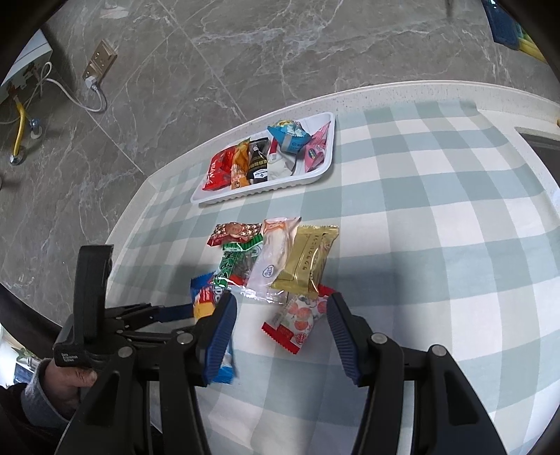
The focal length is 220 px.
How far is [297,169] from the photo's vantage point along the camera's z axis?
0.307 metres

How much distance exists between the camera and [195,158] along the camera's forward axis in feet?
1.759

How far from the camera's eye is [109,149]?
0.499 m

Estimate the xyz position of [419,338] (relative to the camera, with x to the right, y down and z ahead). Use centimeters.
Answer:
(10.9, 7.6, 13.1)

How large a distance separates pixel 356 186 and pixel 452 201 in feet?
0.407

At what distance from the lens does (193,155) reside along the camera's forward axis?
53.0 cm

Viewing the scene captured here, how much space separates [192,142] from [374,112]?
1.491 ft

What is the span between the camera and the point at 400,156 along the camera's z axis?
24.8cm

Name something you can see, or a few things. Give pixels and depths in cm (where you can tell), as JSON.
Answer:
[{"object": "clear white pack", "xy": [273, 259]}, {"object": "white tray", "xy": [315, 174], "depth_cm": 26.0}, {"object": "green pack", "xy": [232, 260], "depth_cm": 24.9}, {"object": "gold pack", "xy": [308, 259], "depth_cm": 20.4}, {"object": "brown-red pack", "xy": [232, 232], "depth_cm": 28.5}, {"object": "red-white pack", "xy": [298, 321], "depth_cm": 17.8}]

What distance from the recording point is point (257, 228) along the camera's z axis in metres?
0.284

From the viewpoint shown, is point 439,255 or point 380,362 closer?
point 380,362

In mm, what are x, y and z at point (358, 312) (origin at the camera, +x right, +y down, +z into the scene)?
(68, 62, 171)

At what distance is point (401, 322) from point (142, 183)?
2.673 feet

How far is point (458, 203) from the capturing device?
171 mm

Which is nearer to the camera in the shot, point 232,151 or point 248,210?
point 248,210

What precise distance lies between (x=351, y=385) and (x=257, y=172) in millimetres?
321

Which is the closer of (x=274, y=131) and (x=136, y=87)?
(x=274, y=131)

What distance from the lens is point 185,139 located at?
495 mm
